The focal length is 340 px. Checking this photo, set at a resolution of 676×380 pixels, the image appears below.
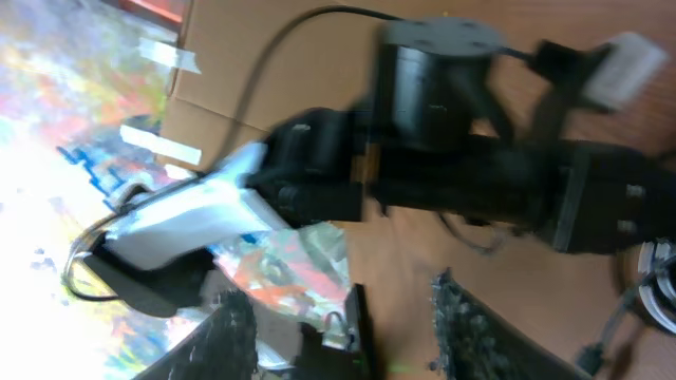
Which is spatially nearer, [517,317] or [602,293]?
[602,293]

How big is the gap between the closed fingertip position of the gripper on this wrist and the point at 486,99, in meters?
0.132

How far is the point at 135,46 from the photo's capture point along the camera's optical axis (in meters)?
0.898

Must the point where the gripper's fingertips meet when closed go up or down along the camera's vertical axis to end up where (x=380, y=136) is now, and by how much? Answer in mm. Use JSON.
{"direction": "up", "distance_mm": 65}

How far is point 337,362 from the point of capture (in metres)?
0.551

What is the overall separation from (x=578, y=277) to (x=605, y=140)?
12.8cm

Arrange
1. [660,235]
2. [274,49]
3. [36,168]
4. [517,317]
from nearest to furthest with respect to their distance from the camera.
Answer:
[660,235] → [517,317] → [274,49] → [36,168]

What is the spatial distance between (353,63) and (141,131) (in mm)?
639

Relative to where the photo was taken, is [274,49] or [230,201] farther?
[274,49]

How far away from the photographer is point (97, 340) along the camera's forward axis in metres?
1.262

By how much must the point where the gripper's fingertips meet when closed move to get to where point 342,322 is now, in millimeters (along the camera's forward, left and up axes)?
(594, -16, -235)

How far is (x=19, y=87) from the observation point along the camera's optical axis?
929 millimetres

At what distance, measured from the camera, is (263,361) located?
476 millimetres

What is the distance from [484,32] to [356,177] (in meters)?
0.109

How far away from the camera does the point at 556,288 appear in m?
0.307

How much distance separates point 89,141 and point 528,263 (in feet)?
3.765

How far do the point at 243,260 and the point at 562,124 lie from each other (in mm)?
1116

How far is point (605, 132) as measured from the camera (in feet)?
1.030

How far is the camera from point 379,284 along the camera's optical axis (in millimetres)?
679

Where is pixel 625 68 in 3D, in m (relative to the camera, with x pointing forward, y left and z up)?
(0.193, -0.166, 0.069)

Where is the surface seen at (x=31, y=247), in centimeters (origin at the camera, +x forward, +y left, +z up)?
(111.1, 99.4, -19.3)

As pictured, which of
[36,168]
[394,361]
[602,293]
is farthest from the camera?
[36,168]

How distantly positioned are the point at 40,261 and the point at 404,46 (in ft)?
4.706

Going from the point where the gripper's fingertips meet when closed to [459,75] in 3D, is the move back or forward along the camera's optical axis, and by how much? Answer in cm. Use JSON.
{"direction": "forward", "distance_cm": 6.9}

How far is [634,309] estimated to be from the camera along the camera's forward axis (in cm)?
24.3

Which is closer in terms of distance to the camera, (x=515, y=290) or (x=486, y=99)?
(x=486, y=99)

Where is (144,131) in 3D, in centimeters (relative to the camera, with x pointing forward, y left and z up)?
(98.8, 55.3, 16.6)
